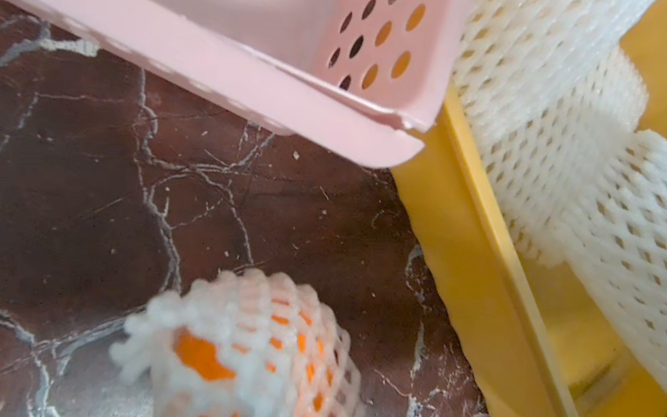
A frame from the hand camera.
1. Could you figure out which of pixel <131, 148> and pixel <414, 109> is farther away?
Pixel <131, 148>
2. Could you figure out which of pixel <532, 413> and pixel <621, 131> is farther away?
Pixel <621, 131>
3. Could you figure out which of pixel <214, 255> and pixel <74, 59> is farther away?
Pixel <214, 255>
